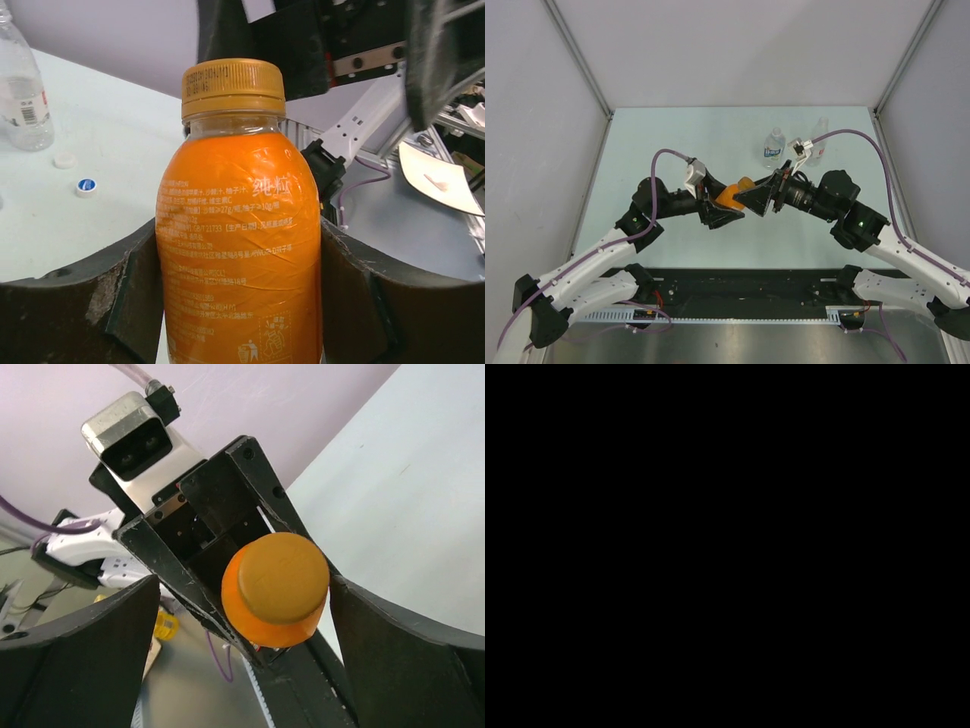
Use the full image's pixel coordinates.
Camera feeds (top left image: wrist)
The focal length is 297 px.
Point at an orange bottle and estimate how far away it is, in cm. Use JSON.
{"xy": [239, 228], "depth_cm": 9.5}
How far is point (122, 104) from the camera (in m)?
0.652
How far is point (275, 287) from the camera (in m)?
0.033
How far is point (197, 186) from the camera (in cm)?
9.8
